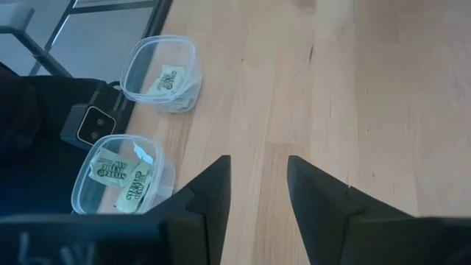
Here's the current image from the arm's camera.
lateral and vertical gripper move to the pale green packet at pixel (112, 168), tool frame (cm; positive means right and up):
[-14.1, -6.7]
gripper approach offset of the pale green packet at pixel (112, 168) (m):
0.124
